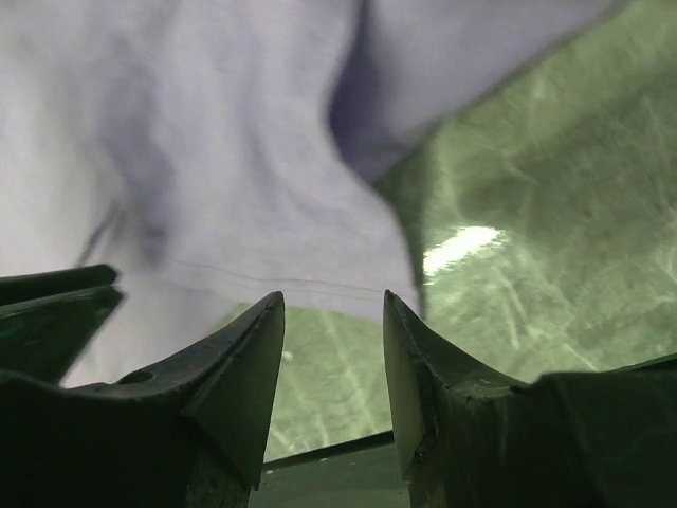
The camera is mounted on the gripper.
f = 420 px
distant one of pixel 32,33, pixel 554,337 - Pixel 32,33.
pixel 372,320 depth value - 219mm.
pixel 491,142 or pixel 364,288 in front - Pixel 491,142.
nearest pick (pixel 213,138, pixel 354,468) - Pixel 213,138.
